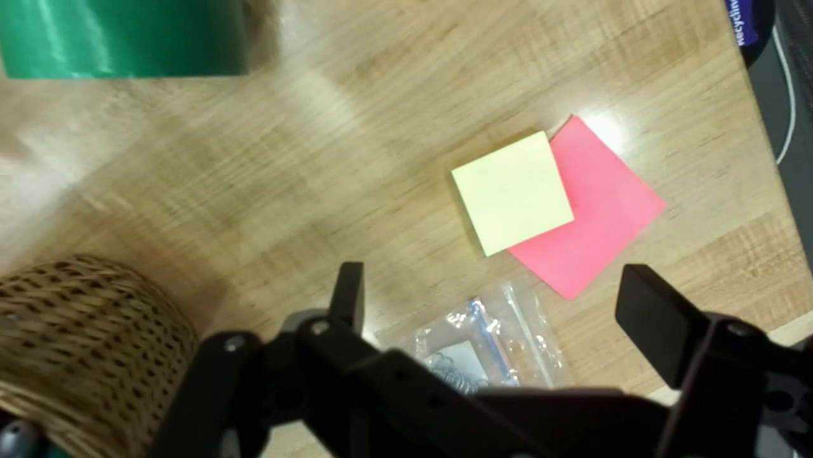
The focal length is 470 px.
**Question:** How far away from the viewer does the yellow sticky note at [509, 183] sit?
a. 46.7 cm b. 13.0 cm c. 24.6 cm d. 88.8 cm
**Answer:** c. 24.6 cm

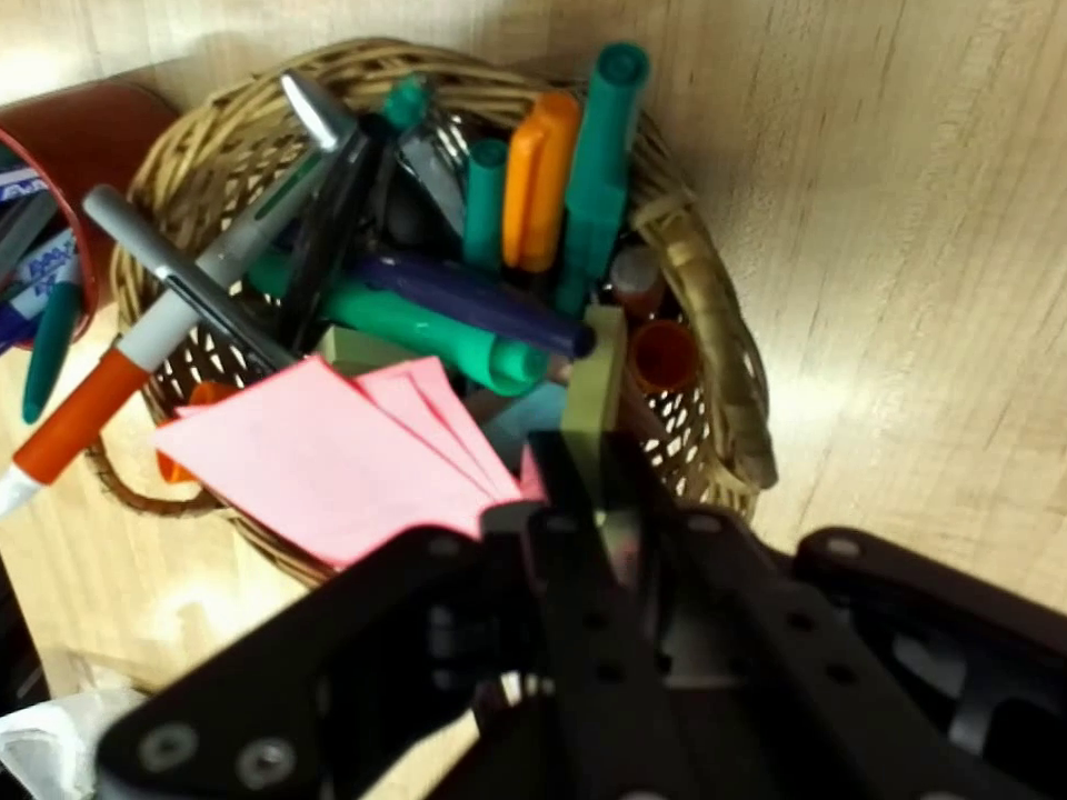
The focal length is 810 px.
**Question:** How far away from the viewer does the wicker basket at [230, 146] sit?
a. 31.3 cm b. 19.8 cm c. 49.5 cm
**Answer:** b. 19.8 cm

